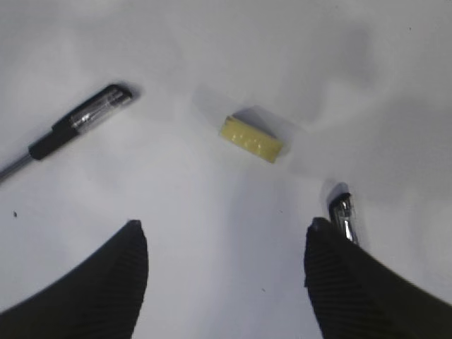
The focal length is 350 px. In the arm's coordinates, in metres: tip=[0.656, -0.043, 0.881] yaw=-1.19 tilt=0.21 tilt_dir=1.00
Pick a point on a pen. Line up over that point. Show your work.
Pen: pixel (87, 116)
Going straight down, the gripper lands at: (239, 163)
Gap right in the image ≈ -0.087 m
Gap up in the image ≈ 0.027 m
Image right, in the arm's axes = (cos(yaw), sin(yaw)) = (cos(-1.19), sin(-1.19)) = (0.372, -0.928)
Image up, in the arm's axes = (-sin(yaw), cos(yaw)) = (0.928, 0.372)
Move = gap right · image right + gap up · image up = -0.087 · (0.372, -0.928) + 0.027 · (0.928, 0.372) = (-0.007, 0.091) m
Target = tip + move = (0.656, -0.043) + (-0.007, 0.091) = (0.649, 0.048) m
Distance to move = √((-0.007)² + 0.091²) = 0.091 m
Lined up to begin with (within 0.02 m)? 0.091 ≥ 0.02, so no
